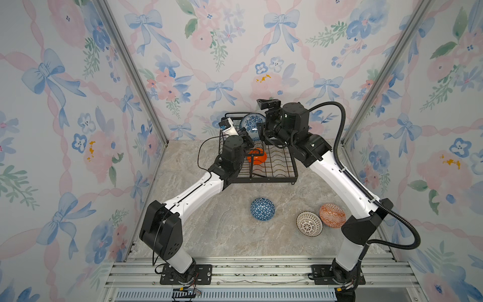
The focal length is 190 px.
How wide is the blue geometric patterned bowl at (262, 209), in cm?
11.8
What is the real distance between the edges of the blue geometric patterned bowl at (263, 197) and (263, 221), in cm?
10.9
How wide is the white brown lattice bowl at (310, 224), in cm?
12.1
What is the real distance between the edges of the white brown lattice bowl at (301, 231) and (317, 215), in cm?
10.4
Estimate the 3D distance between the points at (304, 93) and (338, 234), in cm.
71.9
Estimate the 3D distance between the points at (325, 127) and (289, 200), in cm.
54.3
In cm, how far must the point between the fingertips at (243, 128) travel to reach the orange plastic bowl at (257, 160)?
34.1
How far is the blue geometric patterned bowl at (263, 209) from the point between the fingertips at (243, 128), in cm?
41.1
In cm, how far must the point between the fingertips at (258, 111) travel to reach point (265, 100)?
6.2
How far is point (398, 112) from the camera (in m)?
0.824
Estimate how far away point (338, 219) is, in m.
0.882
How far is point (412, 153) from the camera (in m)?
0.758
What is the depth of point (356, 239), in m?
0.494
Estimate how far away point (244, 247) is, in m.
0.824
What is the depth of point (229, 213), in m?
0.925
